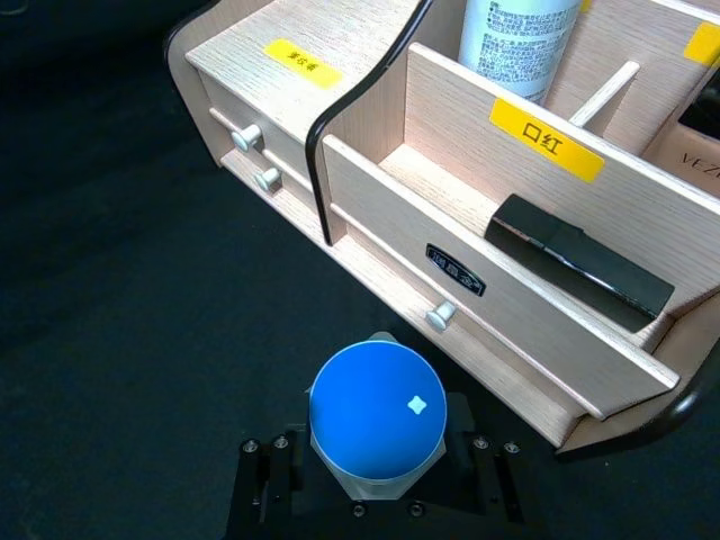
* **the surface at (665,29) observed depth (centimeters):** 17.4
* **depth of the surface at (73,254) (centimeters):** 28.2
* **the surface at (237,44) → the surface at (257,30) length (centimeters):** 1.4
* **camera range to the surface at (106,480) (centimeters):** 21.6
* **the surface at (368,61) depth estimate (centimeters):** 22.9
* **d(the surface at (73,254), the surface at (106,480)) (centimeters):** 14.4
